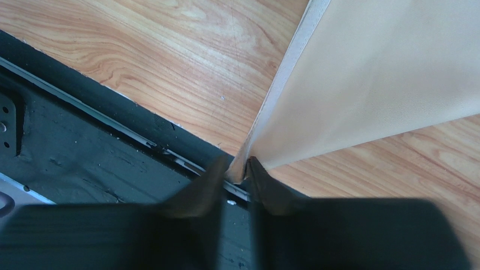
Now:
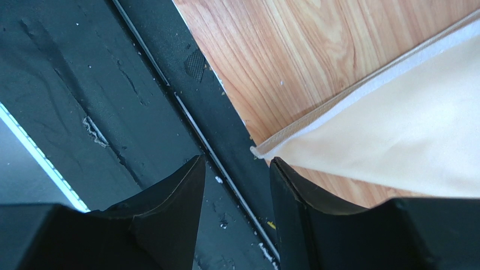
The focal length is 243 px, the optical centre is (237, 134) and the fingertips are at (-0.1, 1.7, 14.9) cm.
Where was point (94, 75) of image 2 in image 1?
[105, 168]
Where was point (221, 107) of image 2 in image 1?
[199, 141]
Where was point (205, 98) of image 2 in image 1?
[185, 139]
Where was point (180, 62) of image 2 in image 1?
[152, 124]
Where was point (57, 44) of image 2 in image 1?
[75, 161]
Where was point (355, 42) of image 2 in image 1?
[257, 22]
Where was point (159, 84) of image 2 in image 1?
[143, 151]
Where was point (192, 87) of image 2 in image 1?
[172, 137]
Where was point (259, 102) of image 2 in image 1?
[218, 124]
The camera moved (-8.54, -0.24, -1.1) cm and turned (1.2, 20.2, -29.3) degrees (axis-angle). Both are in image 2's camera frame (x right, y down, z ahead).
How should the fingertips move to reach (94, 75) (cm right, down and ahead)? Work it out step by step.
Match in image 1: (105, 168)
Lens distortion: small
Without the rotation = (105, 168) rotated by (-1.2, -20.2, 29.3) degrees = (-37, 67)
Disparity in x = -37 - 94 = -131 px
Pixels from centre = -37 - 237 = -274 px
Depth = (focal length * move right - pixels from centre * move ahead) / disparity = (243 * (-8.54) - (-274) * (-1.1)) / (-131) = (-2075.22 - 301.4) / (-131) = -2376.62 / (-131) = 18.1 cm
Right of the camera = (x - centre x) * depth / focal length = (94 - 237) * 18.1 / 243 = -10.7 cm
Down from the camera = (y - centre y) * depth / focal length = (75 - 134) * 18.1 / 243 = -4.4 cm
From the fingertips = (right, down, depth) - fingertips = (-10.7, -4.4, 18.1) - (-0.1, 1.7, 14.9) = (-10.6, -6.1, 3.2) cm
Would closing now pinch that exact spot? no
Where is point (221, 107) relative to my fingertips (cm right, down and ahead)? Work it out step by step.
Match in image 1: (199, 141)
Lens distortion: small
Without the rotation = (199, 141) rotated by (-1.2, -20.2, 29.3) degrees = (106, 102)
Disparity in x = 106 - 221 = -115 px
Pixels from centre = 106 - 237 = -131 px
Depth = (focal length * move right - pixels from centre * move ahead) / disparity = (243 * (-8.54) - (-131) * (-1.1)) / (-115) = (-2075.22 - 144.1) / (-115) = -2219.32 / (-115) = 19.3 cm
Right of the camera = (x - centre x) * depth / focal length = (221 - 237) * 19.3 / 243 = -1.3 cm
Down from the camera = (y - centre y) * depth / focal length = (107 - 134) * 19.3 / 243 = -2.1 cm
From the fingertips = (right, down, depth) - fingertips = (-1.3, -2.1, 19.3) - (-0.1, 1.7, 14.9) = (-1.2, -3.8, 4.4) cm
Would closing now pinch that exact spot? no
